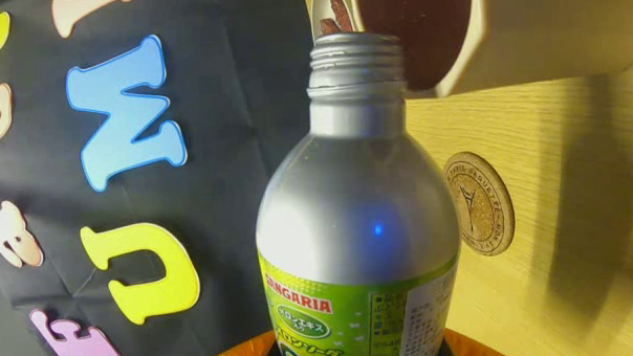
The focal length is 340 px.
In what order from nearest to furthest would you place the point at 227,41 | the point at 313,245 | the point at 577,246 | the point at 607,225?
the point at 313,245 → the point at 607,225 → the point at 577,246 → the point at 227,41

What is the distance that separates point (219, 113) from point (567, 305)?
70.5 cm

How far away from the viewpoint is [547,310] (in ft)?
0.65

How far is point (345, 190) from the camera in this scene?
8.3cm

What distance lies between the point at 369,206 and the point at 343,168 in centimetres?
1.3

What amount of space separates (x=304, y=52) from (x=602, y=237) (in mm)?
683

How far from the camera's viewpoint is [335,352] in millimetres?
89

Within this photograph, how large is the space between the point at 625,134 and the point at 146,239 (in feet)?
2.81

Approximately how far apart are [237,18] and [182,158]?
0.37 meters

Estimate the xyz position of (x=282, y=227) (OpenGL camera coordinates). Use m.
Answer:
(-0.009, -0.015, -0.088)

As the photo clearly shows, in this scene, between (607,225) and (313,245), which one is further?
(607,225)

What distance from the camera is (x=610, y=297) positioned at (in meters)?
0.14

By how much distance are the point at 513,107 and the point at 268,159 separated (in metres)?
0.58

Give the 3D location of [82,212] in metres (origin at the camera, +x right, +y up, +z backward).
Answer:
(-0.600, -0.084, -0.720)

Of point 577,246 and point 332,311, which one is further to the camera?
point 577,246

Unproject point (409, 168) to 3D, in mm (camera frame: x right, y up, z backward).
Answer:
(24, 3, -87)

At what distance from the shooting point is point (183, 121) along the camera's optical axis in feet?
2.31

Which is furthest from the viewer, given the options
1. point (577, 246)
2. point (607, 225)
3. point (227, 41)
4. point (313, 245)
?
point (227, 41)

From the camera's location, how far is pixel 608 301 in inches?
5.44

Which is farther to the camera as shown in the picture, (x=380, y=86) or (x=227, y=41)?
(x=227, y=41)

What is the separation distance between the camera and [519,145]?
20.4cm

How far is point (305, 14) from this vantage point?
0.68 m

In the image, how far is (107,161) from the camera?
0.70 meters
